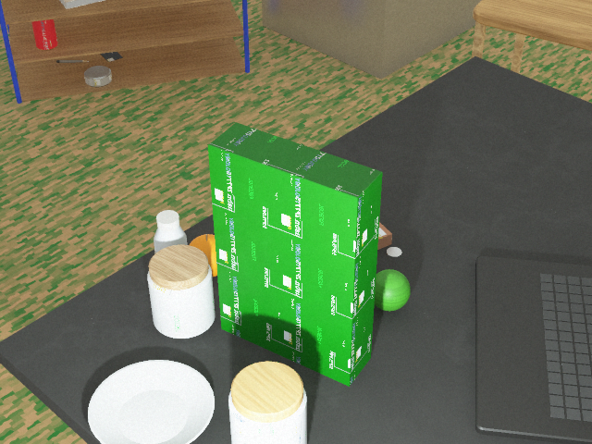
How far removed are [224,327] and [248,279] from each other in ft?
0.379

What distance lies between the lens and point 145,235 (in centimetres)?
247.4

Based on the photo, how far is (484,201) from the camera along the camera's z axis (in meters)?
1.514

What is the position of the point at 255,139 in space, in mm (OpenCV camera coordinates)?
(-47, -96, 1116)

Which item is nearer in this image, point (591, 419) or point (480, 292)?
point (591, 419)

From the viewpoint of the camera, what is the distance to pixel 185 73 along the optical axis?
3.117 meters

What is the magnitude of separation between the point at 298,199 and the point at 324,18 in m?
2.168

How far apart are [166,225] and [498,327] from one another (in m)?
0.462

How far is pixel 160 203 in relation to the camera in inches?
101.53

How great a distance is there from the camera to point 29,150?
2783 mm

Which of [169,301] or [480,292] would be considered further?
[480,292]

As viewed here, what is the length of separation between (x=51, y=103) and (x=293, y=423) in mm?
2163

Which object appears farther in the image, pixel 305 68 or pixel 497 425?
pixel 305 68

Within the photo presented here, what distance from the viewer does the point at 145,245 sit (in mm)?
2442

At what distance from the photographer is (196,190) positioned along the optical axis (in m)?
2.627

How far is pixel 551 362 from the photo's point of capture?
1.226 m

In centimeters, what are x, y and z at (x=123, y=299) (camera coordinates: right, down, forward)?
(-24.1, 10.8, 134.0)

